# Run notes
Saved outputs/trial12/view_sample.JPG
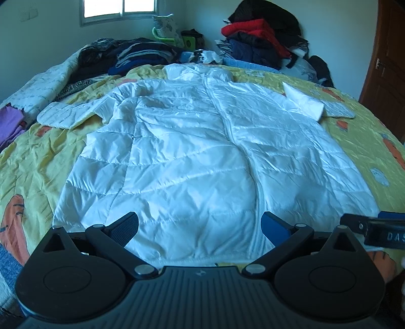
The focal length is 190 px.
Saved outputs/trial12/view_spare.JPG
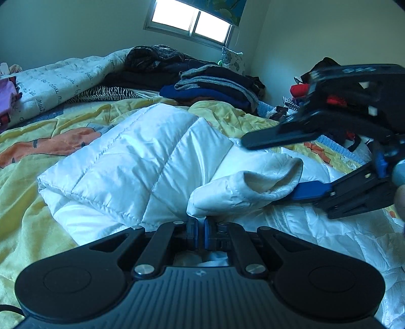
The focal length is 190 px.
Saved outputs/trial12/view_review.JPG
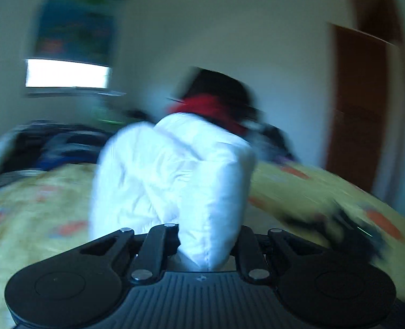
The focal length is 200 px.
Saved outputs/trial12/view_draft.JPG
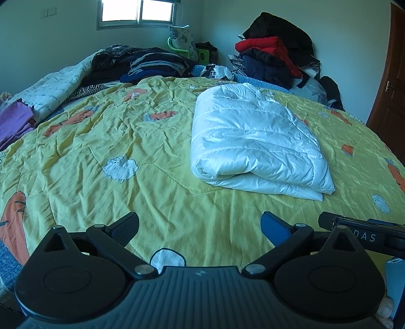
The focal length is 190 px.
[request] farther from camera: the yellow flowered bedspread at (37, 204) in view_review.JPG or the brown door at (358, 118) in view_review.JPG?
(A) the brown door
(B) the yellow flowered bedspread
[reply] (A) the brown door
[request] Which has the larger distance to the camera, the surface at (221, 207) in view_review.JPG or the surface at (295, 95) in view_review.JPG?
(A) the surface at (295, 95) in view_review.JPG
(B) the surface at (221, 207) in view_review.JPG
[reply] (A) the surface at (295, 95) in view_review.JPG
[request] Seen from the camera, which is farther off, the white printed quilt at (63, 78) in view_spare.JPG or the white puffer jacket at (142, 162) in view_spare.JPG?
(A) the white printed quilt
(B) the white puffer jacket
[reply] (A) the white printed quilt
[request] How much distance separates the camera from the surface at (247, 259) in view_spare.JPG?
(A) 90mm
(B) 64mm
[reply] (B) 64mm
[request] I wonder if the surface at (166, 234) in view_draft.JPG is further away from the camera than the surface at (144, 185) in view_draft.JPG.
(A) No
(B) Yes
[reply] (A) No
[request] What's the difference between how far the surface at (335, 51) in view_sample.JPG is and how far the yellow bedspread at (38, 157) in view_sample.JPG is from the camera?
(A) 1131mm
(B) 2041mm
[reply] (A) 1131mm
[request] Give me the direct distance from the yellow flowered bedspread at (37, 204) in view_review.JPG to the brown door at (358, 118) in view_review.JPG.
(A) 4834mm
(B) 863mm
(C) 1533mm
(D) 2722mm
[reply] (D) 2722mm
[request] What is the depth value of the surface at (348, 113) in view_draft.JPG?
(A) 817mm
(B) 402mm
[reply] (A) 817mm
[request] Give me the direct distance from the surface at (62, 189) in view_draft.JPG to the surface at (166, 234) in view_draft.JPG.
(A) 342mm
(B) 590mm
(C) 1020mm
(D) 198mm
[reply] (D) 198mm
